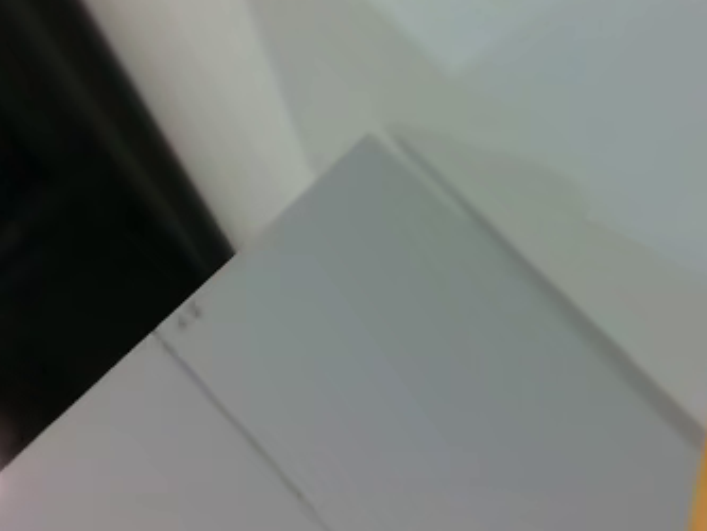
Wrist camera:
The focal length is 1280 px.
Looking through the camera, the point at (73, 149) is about 14 ft away.
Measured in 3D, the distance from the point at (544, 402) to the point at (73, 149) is 10 ft.
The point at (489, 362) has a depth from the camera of 5 ft.
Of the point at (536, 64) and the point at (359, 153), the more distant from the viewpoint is the point at (359, 153).
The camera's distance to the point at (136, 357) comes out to 5 ft.
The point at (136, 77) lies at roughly 8 ft from the camera.
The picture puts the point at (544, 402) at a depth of 5 ft.
